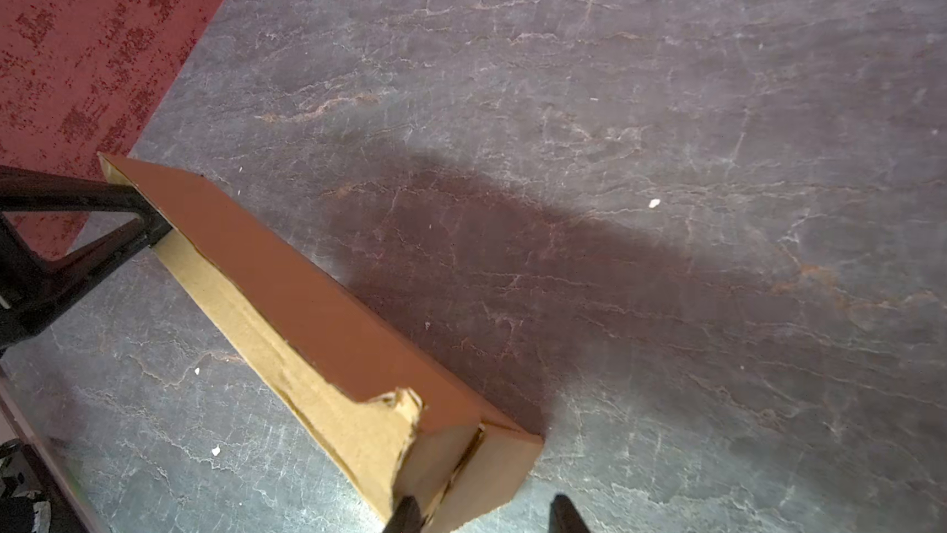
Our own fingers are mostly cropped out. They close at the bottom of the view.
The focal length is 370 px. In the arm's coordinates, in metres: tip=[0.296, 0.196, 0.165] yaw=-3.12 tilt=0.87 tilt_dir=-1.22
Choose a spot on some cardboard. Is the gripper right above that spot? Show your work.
Cardboard: pixel (413, 436)
Spot straight below the gripper: (561, 476)
Gap right in the picture: about -0.010 m
Gap up in the picture: about 0.018 m
Picture right, in the arm's axes = (cos(yaw), sin(yaw)) = (cos(-3.12), sin(-3.12)) = (-1.000, -0.022)
Picture up, in the arm's axes = (-sin(yaw), cos(yaw)) = (0.022, -1.000)
Move = gap right * picture right + gap up * picture up = -0.010 * (-1.000, -0.022) + 0.018 * (0.022, -1.000) = (0.010, -0.018) m
Goal = tip + move = (0.296, 0.196) + (0.010, -0.018) = (0.306, 0.178) m
Distance to move = sqrt(0.010^2 + (-0.018)^2) = 0.021 m
Lined up (within 0.02 m)? 0.021 >= 0.02, so no
